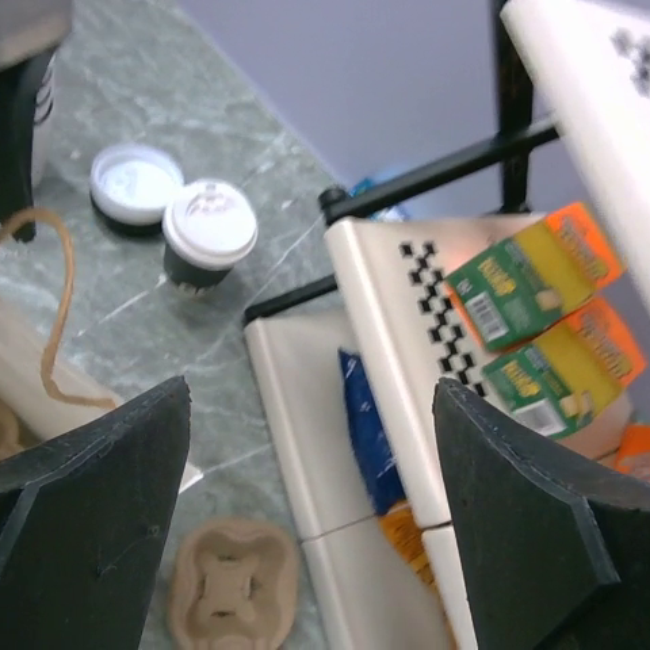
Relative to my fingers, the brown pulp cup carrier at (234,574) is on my left.
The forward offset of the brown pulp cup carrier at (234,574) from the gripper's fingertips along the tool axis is 50 mm.
